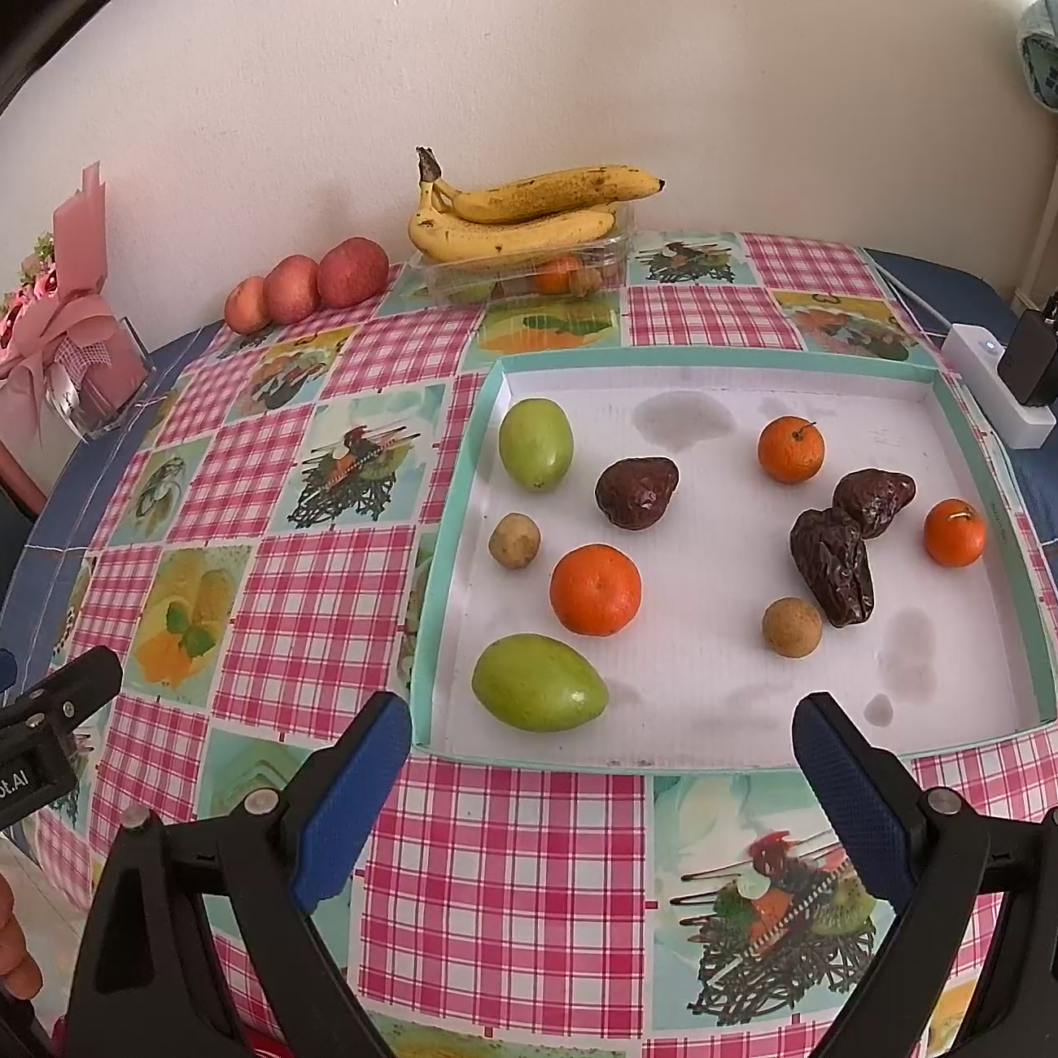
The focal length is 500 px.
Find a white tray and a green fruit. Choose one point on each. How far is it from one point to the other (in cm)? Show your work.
White tray: at (950, 648), depth ≈ 20.2 cm
Green fruit: at (530, 681), depth ≈ 18.4 cm
Offset across the image ≈ 20.2 cm
Depth offset = 20.2 - 18.4 = 1.8 cm
Straight-line distance = √(offset across the image² + depth offset²) = √(20.2² + 1.8²) = 20.3 cm
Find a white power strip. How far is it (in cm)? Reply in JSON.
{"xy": [968, 351], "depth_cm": 28.9}
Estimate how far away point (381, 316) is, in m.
0.408
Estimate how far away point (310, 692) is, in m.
0.224
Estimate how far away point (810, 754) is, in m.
0.096
